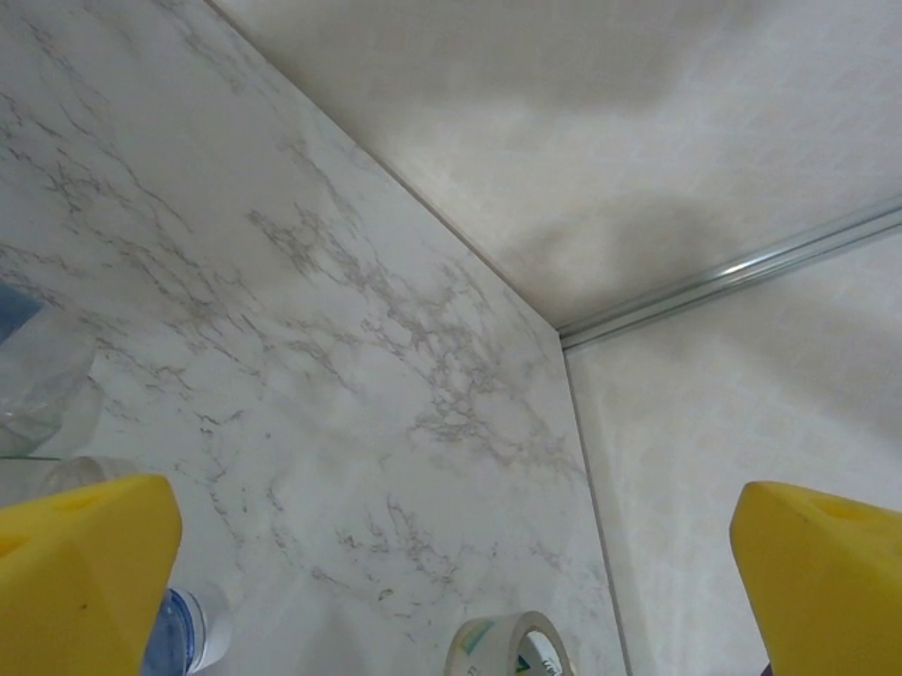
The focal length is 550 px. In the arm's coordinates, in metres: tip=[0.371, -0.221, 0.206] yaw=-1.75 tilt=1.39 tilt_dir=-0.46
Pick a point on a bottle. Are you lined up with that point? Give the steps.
Bottle: pixel (45, 352)
Spot straight below the gripper: left of the picture
Offset right in the picture ~ -0.026 m (measured in the arm's xy plane; from this camera angle, the point appears right of the landing spot)
Offset up in the picture ~ 0.104 m
Picture right, in the arm's axes = (cos(yaw), sin(yaw)) = (cos(-1.75), sin(-1.75)) = (-0.178, -0.984)
Picture up, in the arm's axes = (-sin(yaw), cos(yaw)) = (0.984, -0.178)
Move = offset right * picture right + offset up * picture up = -0.026 * (-0.178, -0.984) + 0.104 * (0.984, -0.178) = (0.107, 0.007) m
Target = tip + move = (0.371, -0.221) + (0.107, 0.007) = (0.478, -0.214) m
Distance to move = sqrt(0.107**2 + 0.007**2) = 0.107 m
Lined up (within 0.02 m)? 0.107 >= 0.02, so no
